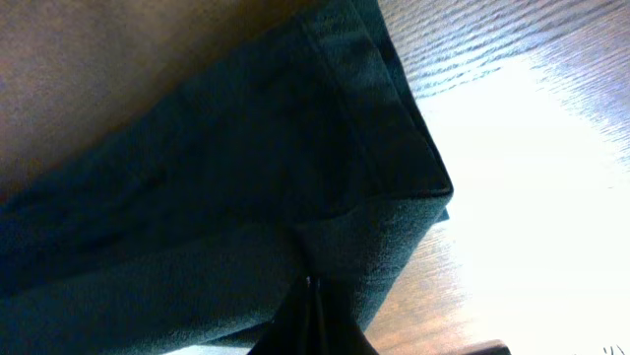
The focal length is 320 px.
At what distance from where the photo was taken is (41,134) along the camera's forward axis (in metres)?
0.190

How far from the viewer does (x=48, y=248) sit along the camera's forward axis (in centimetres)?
22.9

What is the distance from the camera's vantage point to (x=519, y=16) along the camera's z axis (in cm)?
15.7

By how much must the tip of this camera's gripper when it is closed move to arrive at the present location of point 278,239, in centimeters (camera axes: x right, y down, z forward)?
(-2.2, 0.6, 11.3)

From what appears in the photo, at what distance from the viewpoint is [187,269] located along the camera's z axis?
214 millimetres

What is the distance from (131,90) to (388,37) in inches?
5.56

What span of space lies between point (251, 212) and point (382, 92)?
0.112 m

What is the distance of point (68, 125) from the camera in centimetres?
18.7

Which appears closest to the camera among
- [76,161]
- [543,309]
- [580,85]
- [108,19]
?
[108,19]

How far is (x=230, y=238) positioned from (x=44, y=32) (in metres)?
0.148

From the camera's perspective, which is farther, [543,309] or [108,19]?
[543,309]

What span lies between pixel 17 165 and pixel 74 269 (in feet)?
0.262

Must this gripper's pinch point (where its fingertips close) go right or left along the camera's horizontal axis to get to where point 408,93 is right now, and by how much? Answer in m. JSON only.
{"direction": "right", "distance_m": 0.054}

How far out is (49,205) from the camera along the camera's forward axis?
0.218 m

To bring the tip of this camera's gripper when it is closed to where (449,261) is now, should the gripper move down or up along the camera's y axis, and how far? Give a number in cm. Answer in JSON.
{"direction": "down", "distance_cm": 3.6}

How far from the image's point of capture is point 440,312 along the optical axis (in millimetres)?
306

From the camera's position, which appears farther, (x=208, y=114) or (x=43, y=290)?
(x=43, y=290)

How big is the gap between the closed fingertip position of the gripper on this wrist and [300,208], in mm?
112

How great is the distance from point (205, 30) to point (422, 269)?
0.778 ft

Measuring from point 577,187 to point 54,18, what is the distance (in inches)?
12.94

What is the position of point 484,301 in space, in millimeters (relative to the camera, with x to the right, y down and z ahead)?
(162, 117, 297)

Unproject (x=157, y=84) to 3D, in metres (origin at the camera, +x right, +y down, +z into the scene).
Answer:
(-0.084, -0.050, 0.174)

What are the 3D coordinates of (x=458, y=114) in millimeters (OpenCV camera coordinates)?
(86, -36, 187)

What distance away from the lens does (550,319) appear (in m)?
0.317

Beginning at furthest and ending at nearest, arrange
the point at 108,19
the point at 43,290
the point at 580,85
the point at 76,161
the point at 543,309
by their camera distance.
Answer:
the point at 543,309 → the point at 43,290 → the point at 76,161 → the point at 580,85 → the point at 108,19

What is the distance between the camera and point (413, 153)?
0.629 ft

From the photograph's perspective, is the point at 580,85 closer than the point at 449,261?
Yes
